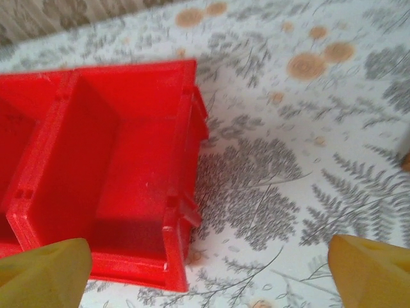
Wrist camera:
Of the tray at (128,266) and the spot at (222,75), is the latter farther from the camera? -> Yes.
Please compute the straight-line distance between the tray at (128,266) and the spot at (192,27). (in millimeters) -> 306
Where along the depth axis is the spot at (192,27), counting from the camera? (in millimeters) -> 344
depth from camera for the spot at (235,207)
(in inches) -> 9.1
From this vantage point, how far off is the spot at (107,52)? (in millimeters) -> 355
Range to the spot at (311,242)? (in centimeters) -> 20.8
